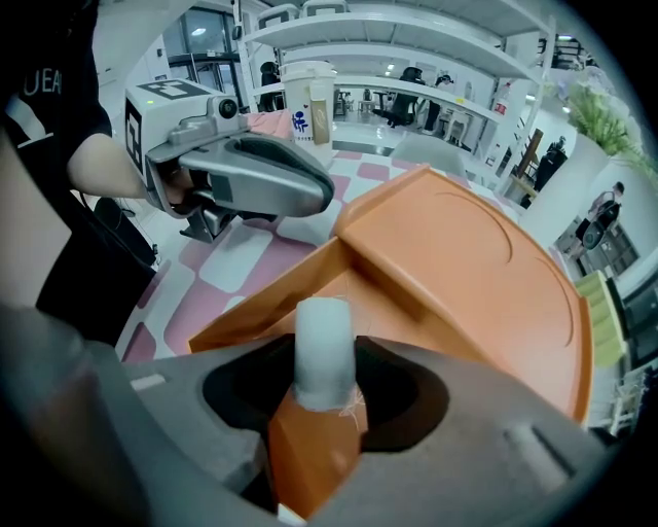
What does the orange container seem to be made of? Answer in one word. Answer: Plastic
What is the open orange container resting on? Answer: A pink and white checkered surface
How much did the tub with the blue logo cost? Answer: The photo can't tell
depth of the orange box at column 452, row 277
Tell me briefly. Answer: I'd estimate 7.2 cm.
